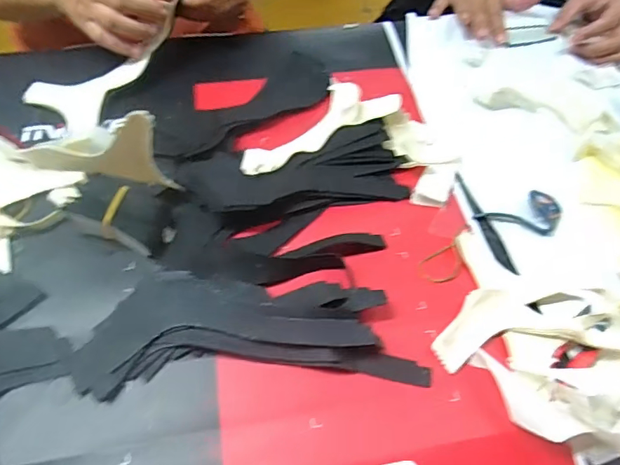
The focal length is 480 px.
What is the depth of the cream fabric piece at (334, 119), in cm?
43.9
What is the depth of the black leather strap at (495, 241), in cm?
41.9
